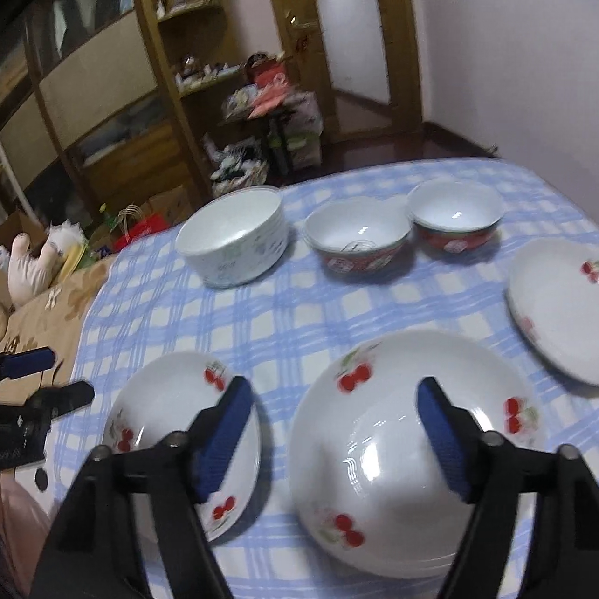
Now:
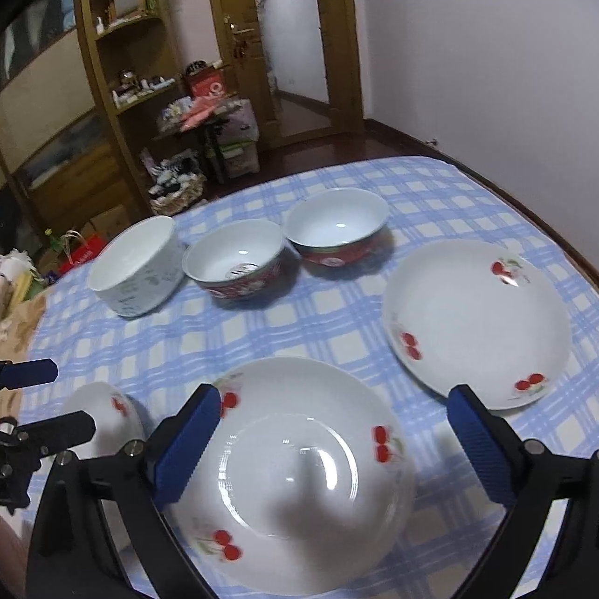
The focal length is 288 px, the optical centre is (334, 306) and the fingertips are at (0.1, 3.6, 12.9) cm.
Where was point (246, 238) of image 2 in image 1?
[366, 215]
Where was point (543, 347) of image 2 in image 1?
out of view
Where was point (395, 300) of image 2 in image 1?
[514, 287]
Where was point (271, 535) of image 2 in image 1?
[397, 518]
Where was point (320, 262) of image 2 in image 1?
[444, 245]
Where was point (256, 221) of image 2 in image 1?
[373, 201]
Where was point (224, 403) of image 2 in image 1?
[355, 376]
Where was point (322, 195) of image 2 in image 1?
[437, 183]
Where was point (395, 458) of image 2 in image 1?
[526, 427]
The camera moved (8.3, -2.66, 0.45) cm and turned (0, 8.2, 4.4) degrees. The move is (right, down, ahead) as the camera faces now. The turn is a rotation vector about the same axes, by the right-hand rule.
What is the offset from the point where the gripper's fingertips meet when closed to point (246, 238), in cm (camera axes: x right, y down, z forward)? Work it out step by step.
In image 1: (366, 215)
Lens distortion: small
Without the rotation = (366, 215) rotated by (0, -8.2, -4.4) degrees = (318, 215)
Parallax in x = 318 − 246 = 72 px
Pixels from centre = 318 − 334 = -16 px
Depth = (focal length × move right − pixels from centre × move ahead) ÷ parallax = (288 × 8.3 − (-16) × 0.45) ÷ 72 = (2390.4 − (-7.2)) ÷ 72 = 2397.6 ÷ 72 = 33.3 cm
Right of the camera ≈ -10.7 cm
Down from the camera ≈ -8.3 cm
From the fingertips = (right, down, depth) − fingertips = (-10.7, -8.3, 33.3) − (0.1, 3.6, 12.9) = (-10.8, -11.9, 20.4) cm
Between the fingers? no
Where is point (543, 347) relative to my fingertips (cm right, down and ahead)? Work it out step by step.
In image 1: out of view, so can't triangulate
Estimated depth ≈ 22.2 cm
Right of the camera ≈ 20.1 cm
Down from the camera ≈ 3.9 cm
From the fingertips = (right, down, depth) − fingertips = (20.1, 3.9, 22.2) − (0.1, 3.6, 12.9) = (20.0, 0.3, 9.3) cm
Between the fingers? no
